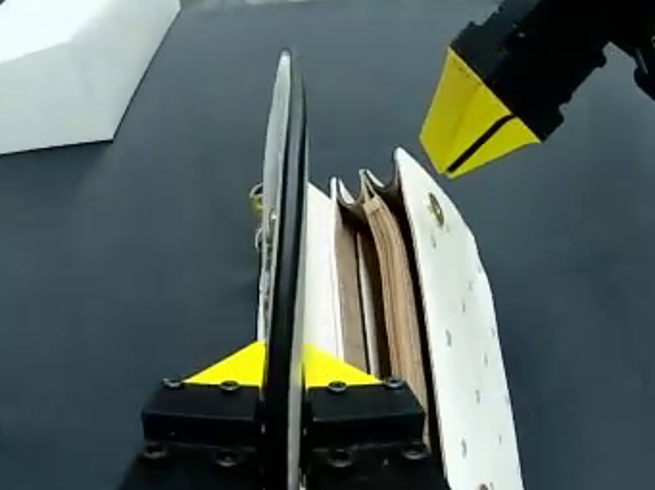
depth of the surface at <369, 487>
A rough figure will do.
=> about 70 millimeters
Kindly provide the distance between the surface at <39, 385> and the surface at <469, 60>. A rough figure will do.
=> about 385 millimeters
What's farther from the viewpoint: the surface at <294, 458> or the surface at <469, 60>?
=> the surface at <469, 60>
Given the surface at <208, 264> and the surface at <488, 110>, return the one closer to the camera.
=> the surface at <488, 110>
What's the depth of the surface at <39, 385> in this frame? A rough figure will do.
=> about 275 millimeters
